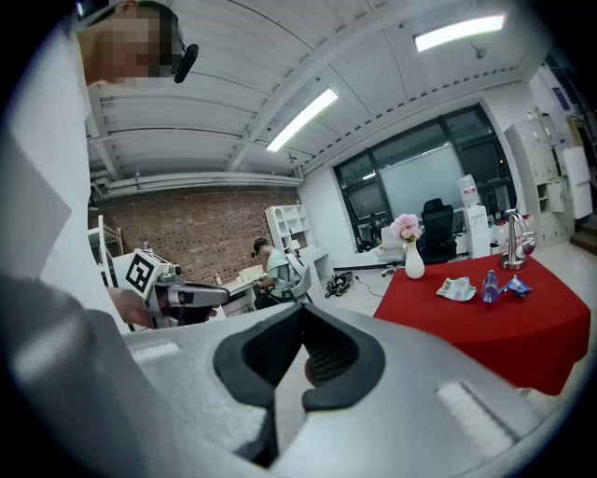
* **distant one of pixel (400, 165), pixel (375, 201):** pixel (375, 201)
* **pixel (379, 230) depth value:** 300 cm
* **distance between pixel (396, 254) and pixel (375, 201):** 137 cm
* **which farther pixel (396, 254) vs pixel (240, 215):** pixel (240, 215)
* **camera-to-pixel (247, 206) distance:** 277 cm
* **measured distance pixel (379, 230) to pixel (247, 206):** 294 cm
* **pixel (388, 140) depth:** 240 cm
